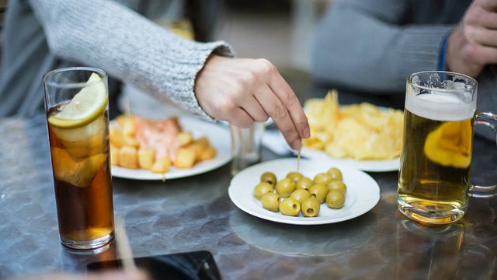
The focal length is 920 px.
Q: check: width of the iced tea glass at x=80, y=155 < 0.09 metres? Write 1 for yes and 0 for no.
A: 1
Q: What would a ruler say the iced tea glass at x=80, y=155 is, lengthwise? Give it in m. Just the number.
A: 0.163
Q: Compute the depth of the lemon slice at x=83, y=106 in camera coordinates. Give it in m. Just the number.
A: 0.813
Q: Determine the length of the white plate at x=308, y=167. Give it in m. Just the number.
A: 0.154
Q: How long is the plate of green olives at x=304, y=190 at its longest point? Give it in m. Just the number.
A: 0.154
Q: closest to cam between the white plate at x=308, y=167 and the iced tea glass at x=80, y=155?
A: iced tea glass
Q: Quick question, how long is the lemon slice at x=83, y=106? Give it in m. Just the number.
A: 0.056
